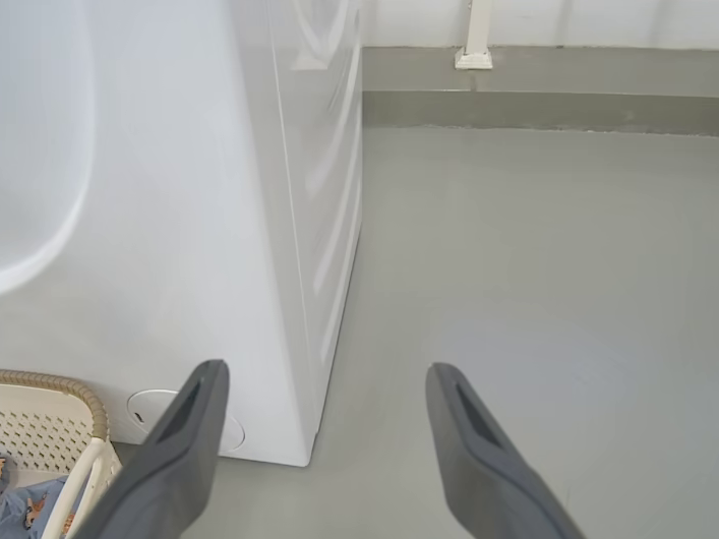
The additional distance from the camera to the low grey kerb @ <626, 93>, beyond the spot at pixel <187, 349>, is 23.1 inches.
The additional distance from the camera to the spot at pixel <374, 184>, beyond the spot at pixel <634, 376>, is 11.4 inches.
The additional distance from the camera to the spot at pixel <645, 127>, beyond the spot at pixel <687, 240>, is 9.0 inches.
